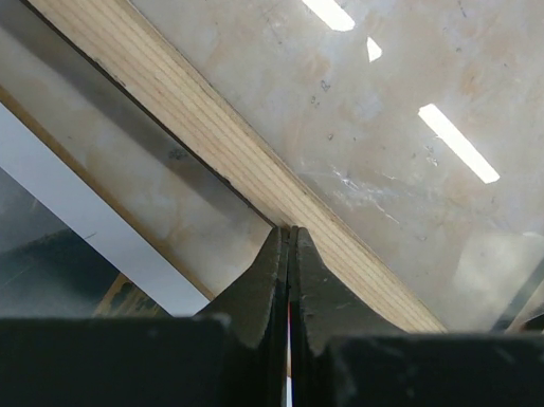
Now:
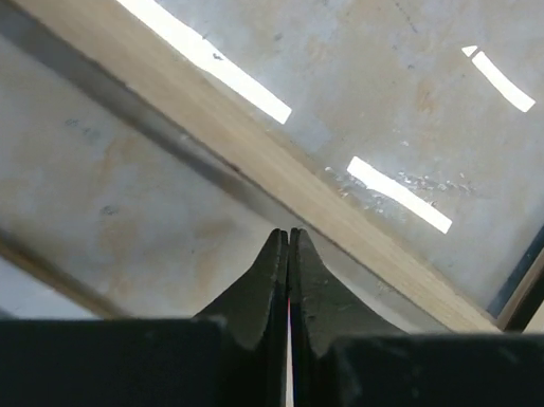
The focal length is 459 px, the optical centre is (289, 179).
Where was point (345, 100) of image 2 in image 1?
[398, 75]
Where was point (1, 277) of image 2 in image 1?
[76, 205]
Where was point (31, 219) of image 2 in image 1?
[107, 153]
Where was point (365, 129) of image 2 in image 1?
[414, 105]
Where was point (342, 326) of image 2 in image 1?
on the gripper
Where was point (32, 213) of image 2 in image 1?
[109, 147]
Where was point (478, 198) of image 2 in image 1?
[513, 188]
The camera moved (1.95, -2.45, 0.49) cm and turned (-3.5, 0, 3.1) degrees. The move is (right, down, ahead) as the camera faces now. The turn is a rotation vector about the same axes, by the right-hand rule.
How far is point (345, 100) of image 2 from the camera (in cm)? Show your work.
In image 1: (398, 75)
Lens distortion: small
Corrected for the turn = (398, 75) rotated by (3.5, 0, -3.1) degrees = (393, 39)
Disparity in y = 39 - 100 = -61 px
Pixels from centre = 39 - 179 = -140 px
Depth = (focal length · move down - pixels from centre · move ahead) / disparity = (459 · (-2.45) - (-140) · 0.49) / (-61) = (-1124.55 - (-68.6)) / (-61) = -1055.95 / (-61) = 17.3 cm
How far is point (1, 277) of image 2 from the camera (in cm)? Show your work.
In image 1: (76, 205)
Lens distortion: small
Corrected for the turn = (76, 205) rotated by (3.5, 0, -3.1) degrees = (77, 188)
Disparity in y = 188 - 277 = -89 px
Pixels from centre = 188 - 179 = 9 px
Depth = (focal length · move down - pixels from centre · move ahead) / disparity = (459 · (-2.45) - 9 · 0.49) / (-89) = (-1124.55 - 4.41) / (-89) = -1128.96 / (-89) = 12.7 cm
